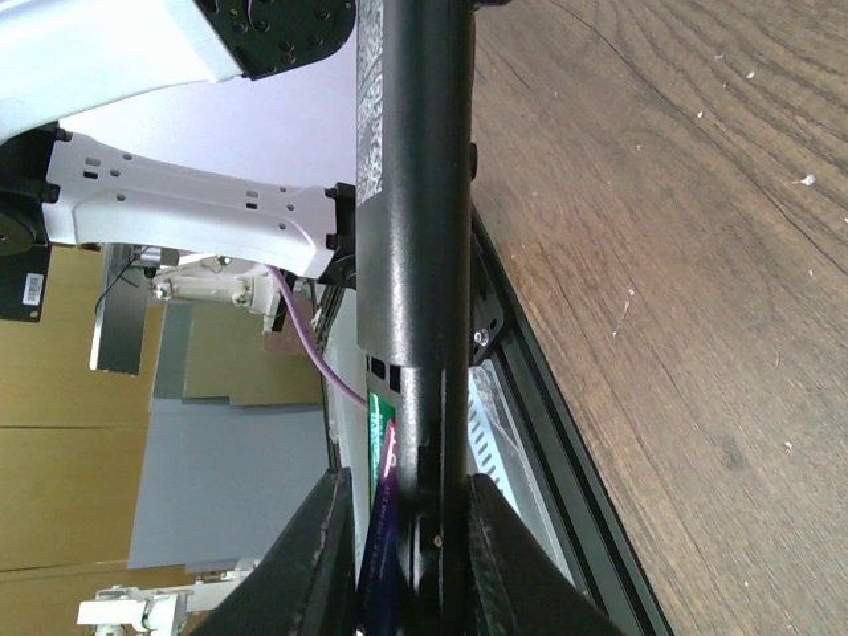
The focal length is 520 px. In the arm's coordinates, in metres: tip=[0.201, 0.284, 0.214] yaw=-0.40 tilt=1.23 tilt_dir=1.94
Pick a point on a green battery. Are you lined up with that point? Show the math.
Green battery: at (380, 411)
Where the gripper would land if lowered vertically: (430, 504)
Gap right in the image ≈ 0.006 m (as if seen from straight overhead; perspective puts the point's pixel left of the landing spot)
Gap up in the image ≈ 0.016 m
Image right, in the arm's axes = (cos(yaw), sin(yaw)) = (cos(-0.40), sin(-0.40)) = (0.921, -0.389)
Image up, in the arm's axes = (-sin(yaw), cos(yaw)) = (0.389, 0.921)
Move = gap right × image right + gap up × image up = 0.006 × (0.921, -0.389) + 0.016 × (0.389, 0.921) = (0.012, 0.012) m
Goal = tip + move = (0.201, 0.284) + (0.012, 0.012) = (0.213, 0.296) m
Distance to move = √(0.012² + 0.012²) = 0.017 m
Lined up (within 0.02 m)? 0.017 < 0.02, so yes
